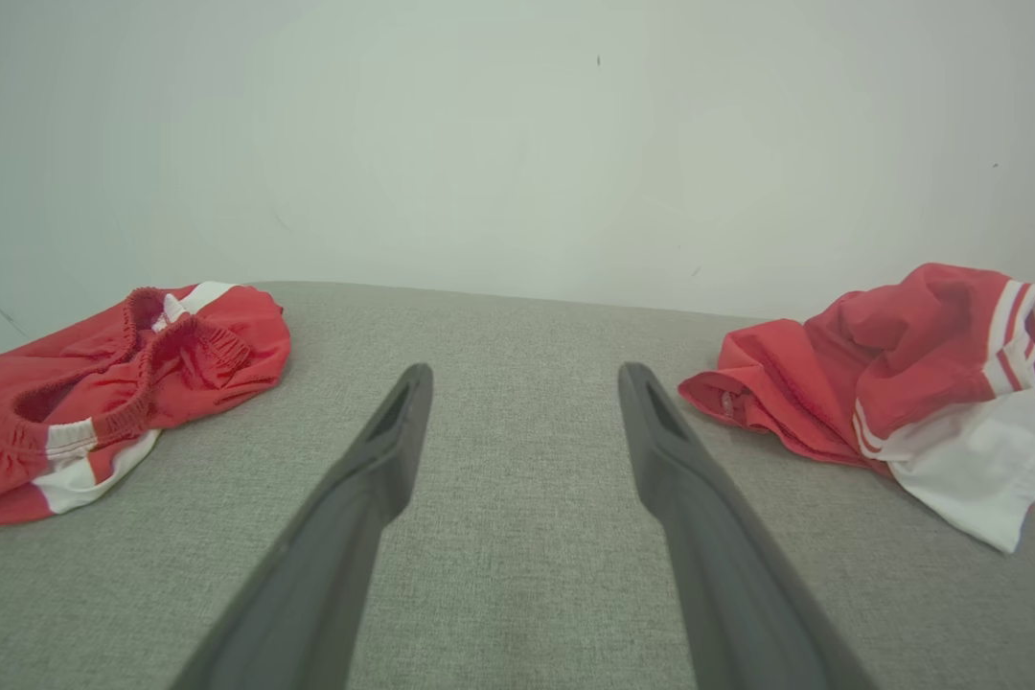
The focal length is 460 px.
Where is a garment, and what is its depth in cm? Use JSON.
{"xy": [905, 389], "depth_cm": 26.9}
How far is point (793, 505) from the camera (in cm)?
25.8
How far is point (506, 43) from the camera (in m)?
0.54
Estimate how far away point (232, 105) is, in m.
0.56
